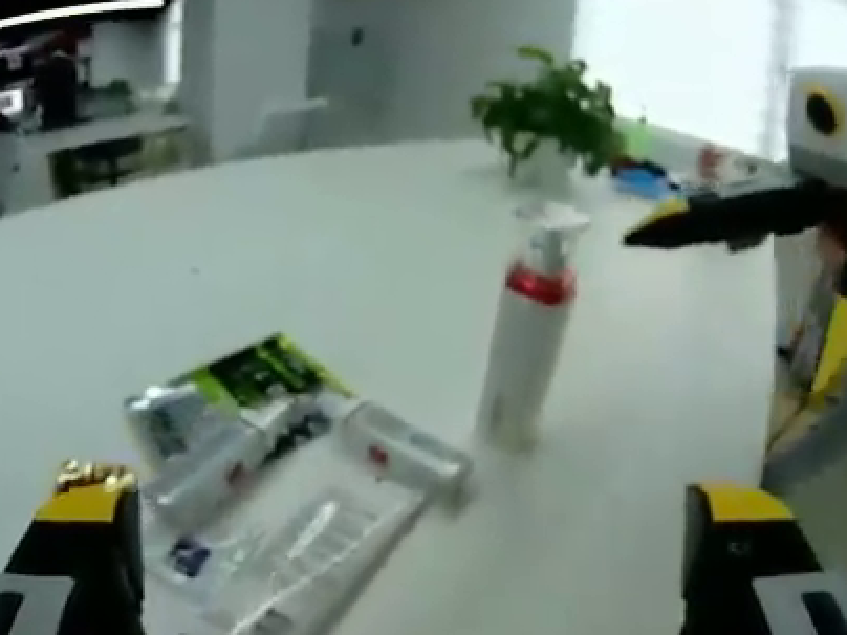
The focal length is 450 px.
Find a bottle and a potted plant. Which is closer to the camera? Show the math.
Bottle: pixel (541, 281), depth ≈ 24.5 cm
Potted plant: pixel (552, 122), depth ≈ 92.2 cm
Comparison: 24.5 < 92.2
Answer: bottle
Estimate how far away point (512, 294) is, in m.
0.254
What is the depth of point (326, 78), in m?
3.504
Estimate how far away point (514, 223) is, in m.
0.771
